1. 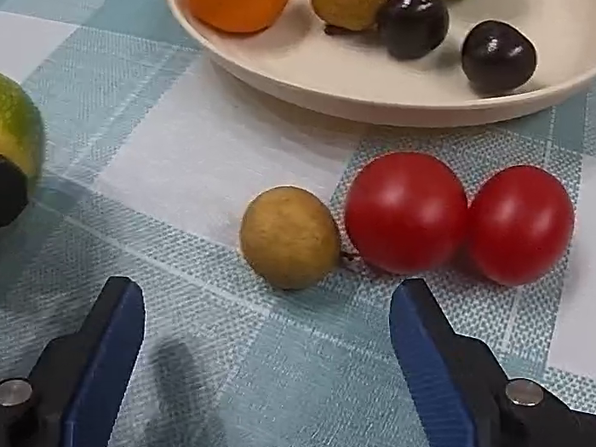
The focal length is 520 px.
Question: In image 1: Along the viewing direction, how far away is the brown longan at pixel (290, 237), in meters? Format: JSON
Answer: {"value_m": 0.125}

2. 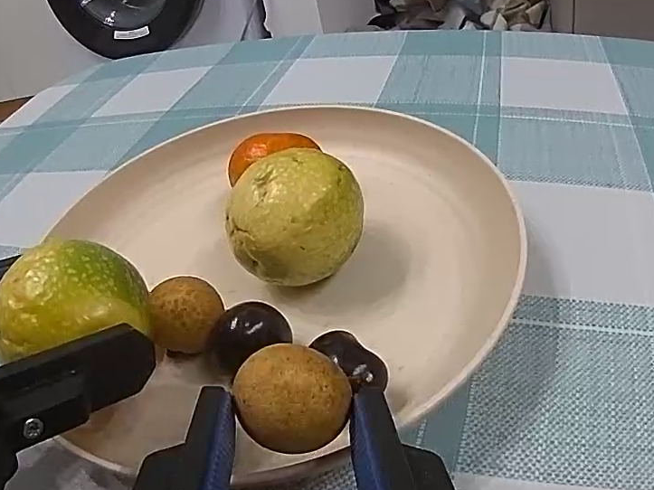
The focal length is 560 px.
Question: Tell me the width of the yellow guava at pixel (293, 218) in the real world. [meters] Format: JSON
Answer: {"value_m": 0.046}

